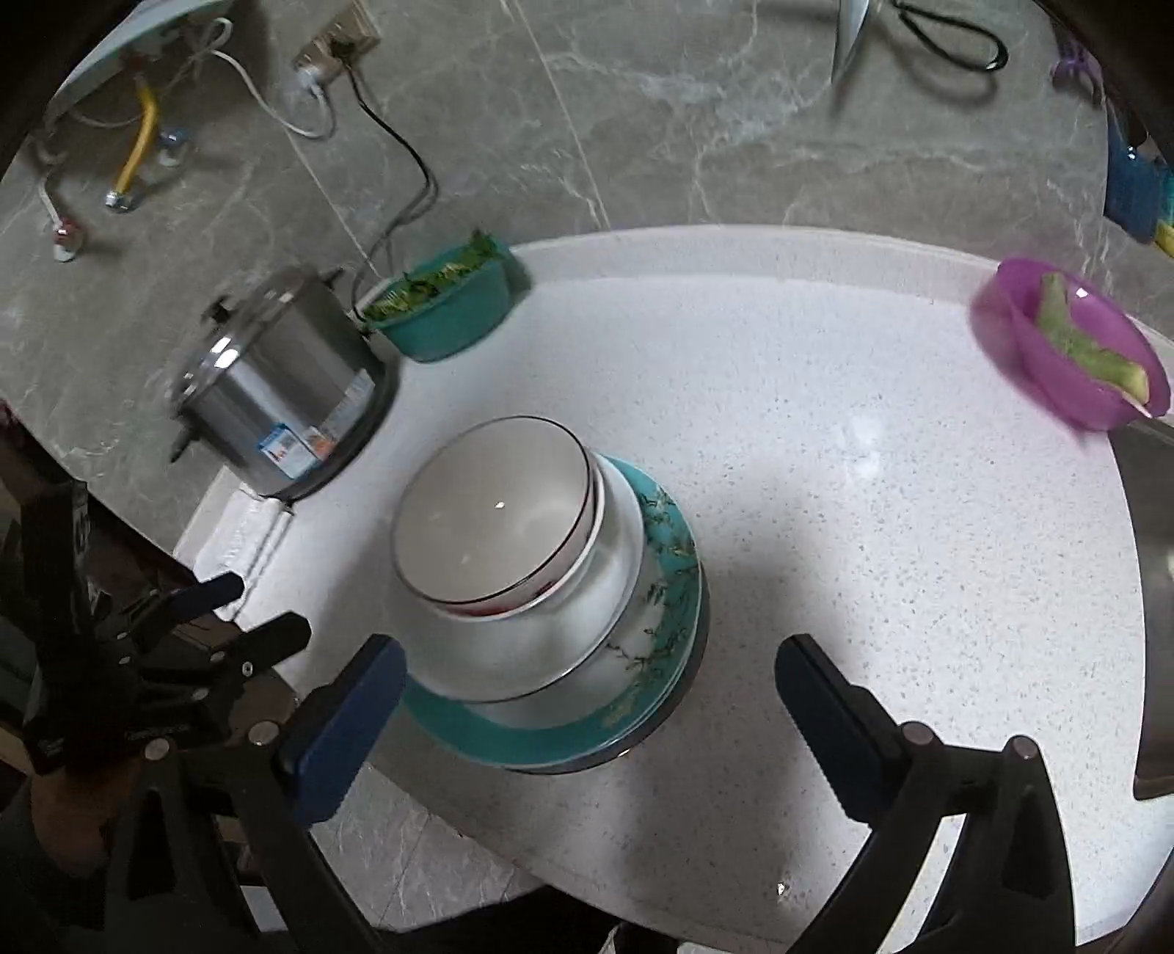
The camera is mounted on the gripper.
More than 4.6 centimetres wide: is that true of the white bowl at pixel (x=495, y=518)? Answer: Yes
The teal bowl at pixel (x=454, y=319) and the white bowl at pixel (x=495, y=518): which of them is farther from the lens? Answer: The teal bowl
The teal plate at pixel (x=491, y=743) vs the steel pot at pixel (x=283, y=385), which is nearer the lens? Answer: The teal plate
